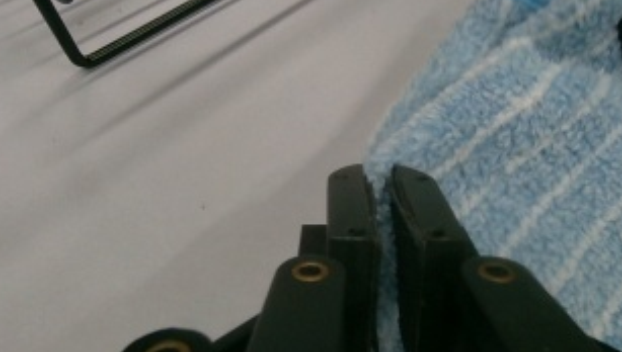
depth at point (x=456, y=266): 0.074 metres.
point (x=446, y=65) depth: 0.129 metres.
point-to-point distance point (x=39, y=251)–point (x=552, y=160): 0.143 metres.
depth of point (x=515, y=37): 0.127 metres.
point (x=185, y=140) distance from viewpoint: 0.146 metres.
